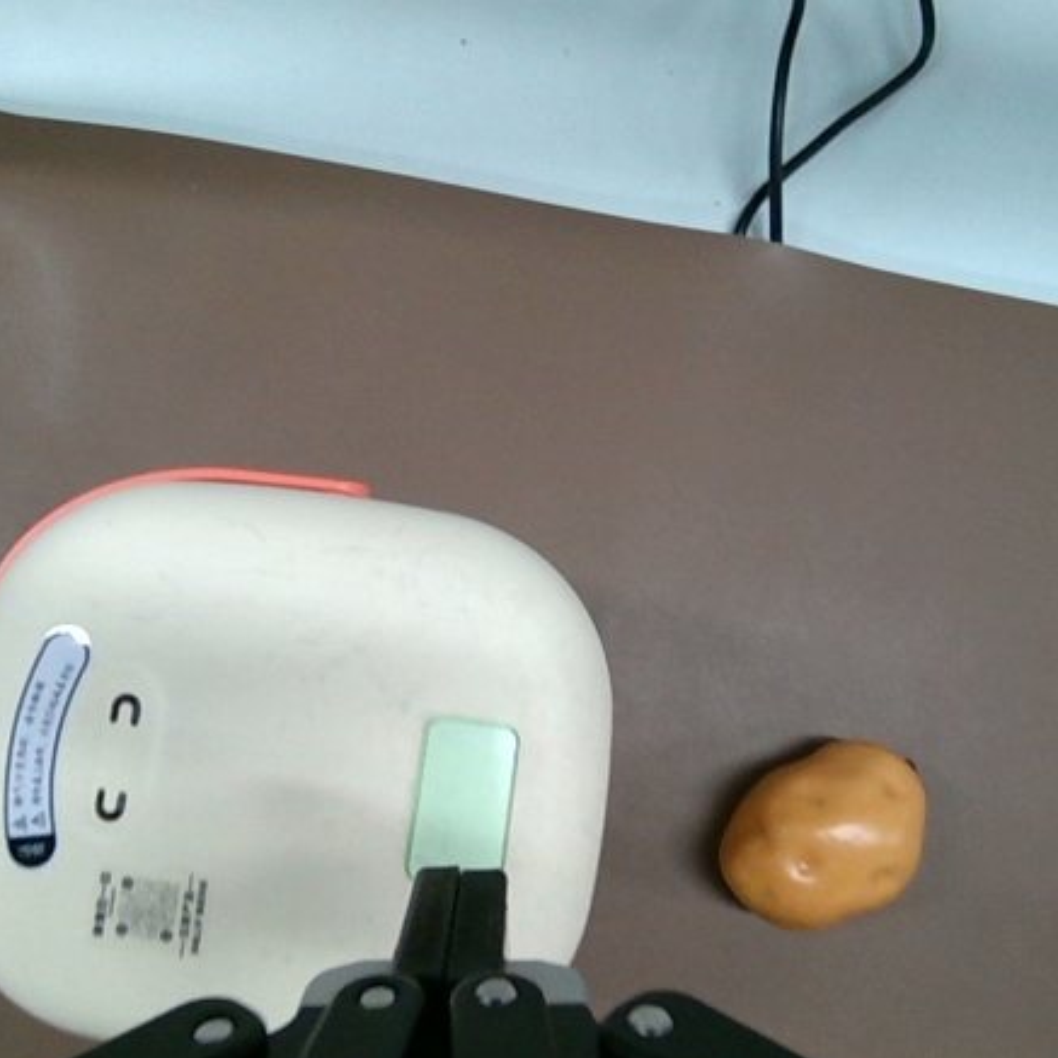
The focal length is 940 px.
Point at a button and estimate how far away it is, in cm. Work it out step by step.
Location: (463, 800)
Edge pixels: (414, 796), (510, 808)
Apparent size = √((510 − 414)² + (808 − 796)²) = 97 px
Physical size ≈ 2.6 cm
Distance = focal length × physical size / apparent size = 940 × 2.6 / 97 = 25.2 cm
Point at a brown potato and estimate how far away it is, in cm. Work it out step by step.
Location: (821, 834)
Edge pixels: (728, 888), (922, 790)
Apparent size = √((922 − 728)² + (888 − 790)²) = 217 px
Physical size ≈ 9.0 cm
Distance = focal length × physical size / apparent size = 940 × 9.0 / 217 = 39.0 cm
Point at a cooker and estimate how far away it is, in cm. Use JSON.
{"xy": [277, 751], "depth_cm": 24.9}
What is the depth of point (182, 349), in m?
0.458
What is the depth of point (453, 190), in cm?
46.6
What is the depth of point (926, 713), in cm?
43.3
